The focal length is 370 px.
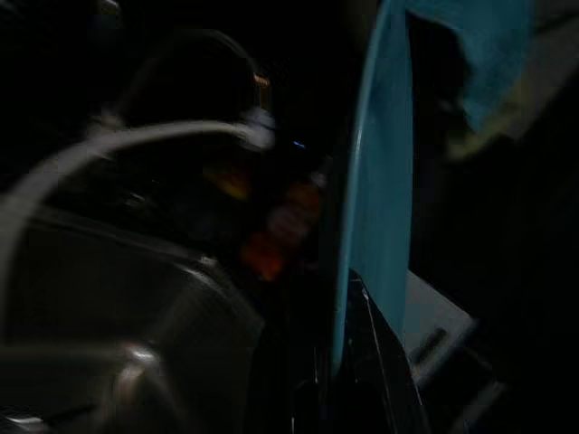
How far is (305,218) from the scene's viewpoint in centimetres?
67.8

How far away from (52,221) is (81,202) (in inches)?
2.16

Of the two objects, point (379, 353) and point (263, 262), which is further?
point (263, 262)

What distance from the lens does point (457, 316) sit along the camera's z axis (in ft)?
2.190

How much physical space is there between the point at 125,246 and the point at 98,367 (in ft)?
0.600

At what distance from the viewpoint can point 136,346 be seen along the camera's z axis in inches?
22.77

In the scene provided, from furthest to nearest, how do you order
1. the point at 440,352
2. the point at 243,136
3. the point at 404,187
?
the point at 440,352, the point at 243,136, the point at 404,187

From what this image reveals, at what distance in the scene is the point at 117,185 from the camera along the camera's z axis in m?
0.550

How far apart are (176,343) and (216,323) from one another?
0.075 metres

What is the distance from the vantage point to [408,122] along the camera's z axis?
203 millimetres

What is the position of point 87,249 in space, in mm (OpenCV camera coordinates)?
(-268, 42, 477)

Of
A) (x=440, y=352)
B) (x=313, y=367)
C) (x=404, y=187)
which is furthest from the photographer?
(x=440, y=352)

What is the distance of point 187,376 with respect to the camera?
1.825ft

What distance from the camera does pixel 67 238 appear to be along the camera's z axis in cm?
45.4

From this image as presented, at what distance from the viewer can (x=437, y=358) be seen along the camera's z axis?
64.5 cm

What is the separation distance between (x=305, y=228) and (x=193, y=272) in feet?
0.705

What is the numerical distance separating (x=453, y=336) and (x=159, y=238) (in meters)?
0.535

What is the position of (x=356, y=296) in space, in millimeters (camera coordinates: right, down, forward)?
(14, 17, 78)

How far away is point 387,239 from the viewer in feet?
0.684

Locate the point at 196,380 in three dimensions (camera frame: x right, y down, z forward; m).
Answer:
(-0.144, 0.245, 0.549)

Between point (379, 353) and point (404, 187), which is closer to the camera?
point (379, 353)

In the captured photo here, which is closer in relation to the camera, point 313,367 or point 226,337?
point 313,367
